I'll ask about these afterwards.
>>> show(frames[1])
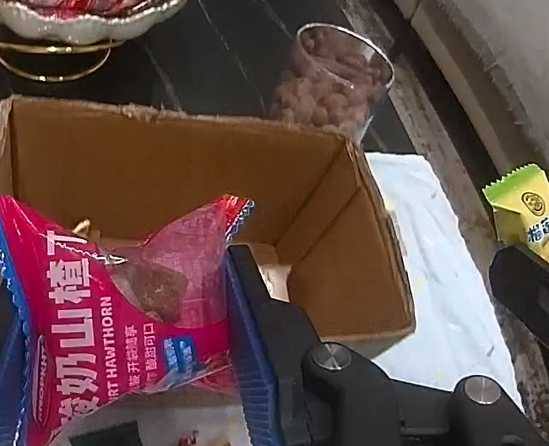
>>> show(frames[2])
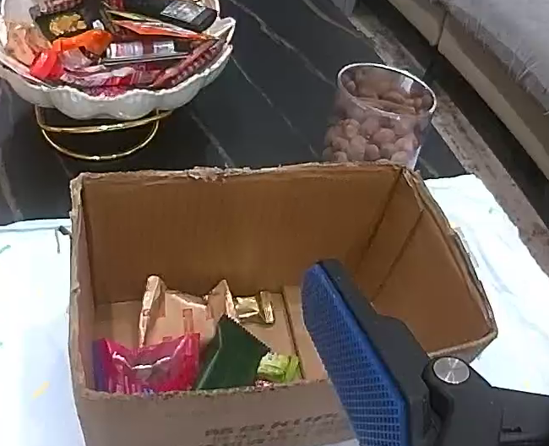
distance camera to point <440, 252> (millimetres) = 337
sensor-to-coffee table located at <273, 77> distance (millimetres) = 693
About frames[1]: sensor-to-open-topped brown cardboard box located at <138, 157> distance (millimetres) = 327
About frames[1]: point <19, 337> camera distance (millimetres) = 83
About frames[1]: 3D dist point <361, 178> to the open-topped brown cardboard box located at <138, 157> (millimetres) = 149
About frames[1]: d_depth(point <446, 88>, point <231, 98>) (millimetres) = 939
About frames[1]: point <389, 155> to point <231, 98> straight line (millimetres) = 195
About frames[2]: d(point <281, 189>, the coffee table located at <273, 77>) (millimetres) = 387
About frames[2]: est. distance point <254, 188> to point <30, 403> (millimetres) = 226
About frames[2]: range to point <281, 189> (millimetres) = 348
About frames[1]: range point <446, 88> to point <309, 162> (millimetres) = 1294
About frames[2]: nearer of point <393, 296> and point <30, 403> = point <30, 403>
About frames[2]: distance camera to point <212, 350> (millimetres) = 355
